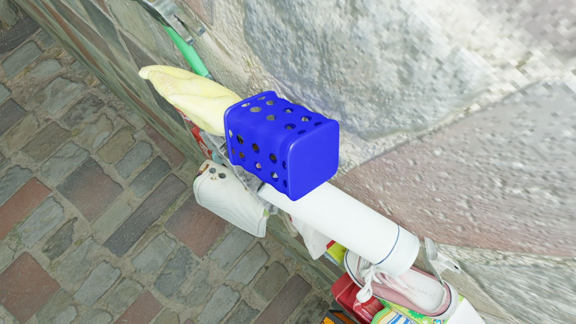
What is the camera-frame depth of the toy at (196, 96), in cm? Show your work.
Edge pixels: (138, 72), (224, 115)
Real size parallel to the image plane ≈ 13.1 cm
Apparent size = √((224 - 138)² + (115 - 72)²) = 96 px
Focal length ≈ 410 px
Distance = focal length × real size / apparent size = 410 × 13.1 / 96 = 55.9 cm
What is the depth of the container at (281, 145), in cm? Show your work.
Edge pixels: (223, 118), (336, 171)
Real size parallel to the image plane ≈ 14.9 cm
Apparent size = √((336 - 223)² + (171 - 118)²) = 125 px
Distance = focal length × real size / apparent size = 410 × 14.9 / 125 = 48.9 cm
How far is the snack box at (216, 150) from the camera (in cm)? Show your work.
Edge pixels: (194, 125), (228, 166)
Real size parallel to the image plane ≈ 13.4 cm
Apparent size = √((228 - 194)² + (166 - 125)²) = 53 px
Distance = focal length × real size / apparent size = 410 × 13.4 / 53 = 103.7 cm
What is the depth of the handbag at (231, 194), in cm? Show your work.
Edge pixels: (196, 175), (267, 219)
Real size parallel to the image plane ≈ 19.9 cm
Apparent size = √((267 - 196)² + (219 - 175)²) = 84 px
Distance = focal length × real size / apparent size = 410 × 19.9 / 84 = 97.1 cm
